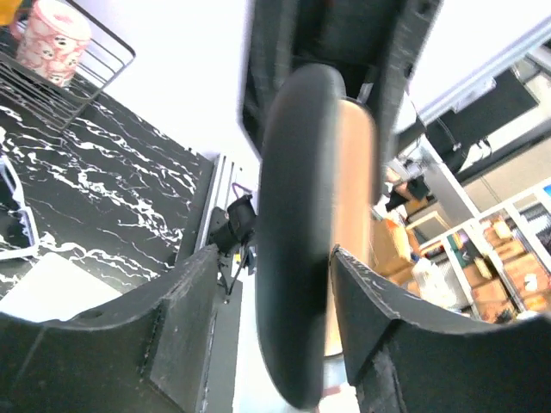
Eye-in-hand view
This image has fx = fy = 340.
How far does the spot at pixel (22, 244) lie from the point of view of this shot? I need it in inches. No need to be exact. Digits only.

18

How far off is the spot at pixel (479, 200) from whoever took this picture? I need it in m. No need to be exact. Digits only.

4.01

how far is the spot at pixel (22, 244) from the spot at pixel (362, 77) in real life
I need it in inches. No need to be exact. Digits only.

19

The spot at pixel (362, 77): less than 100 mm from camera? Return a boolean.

False

